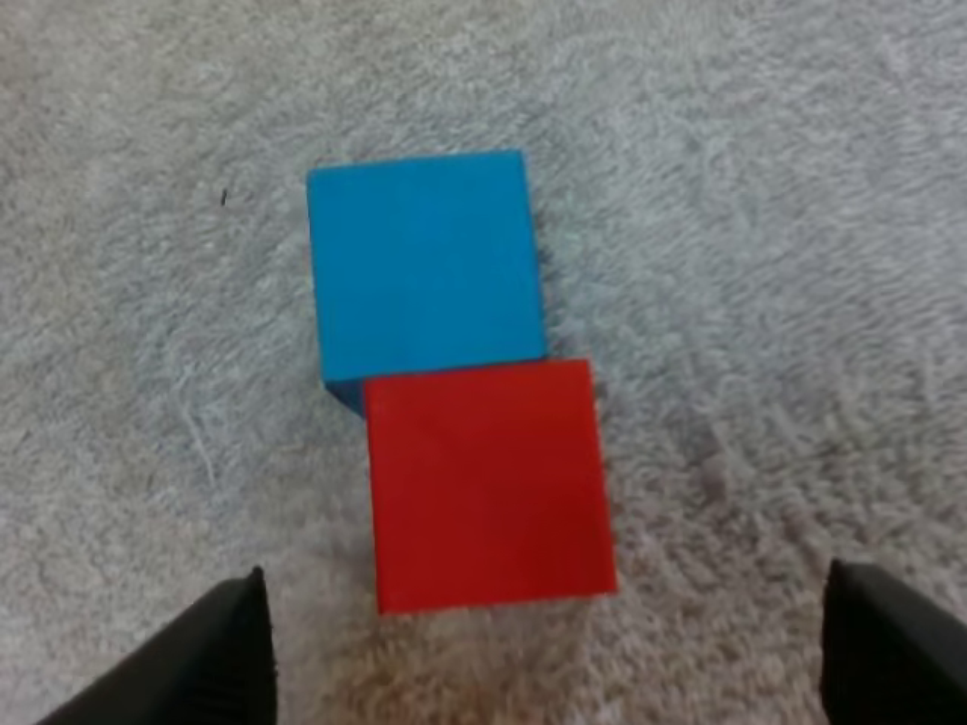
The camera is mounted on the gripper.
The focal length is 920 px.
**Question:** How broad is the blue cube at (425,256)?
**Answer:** 1.5 inches

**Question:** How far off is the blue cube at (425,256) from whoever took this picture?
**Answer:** 6.4 inches

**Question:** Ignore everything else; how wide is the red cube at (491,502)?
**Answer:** 1.5 inches

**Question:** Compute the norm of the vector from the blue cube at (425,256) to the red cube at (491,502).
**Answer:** 1.8 inches

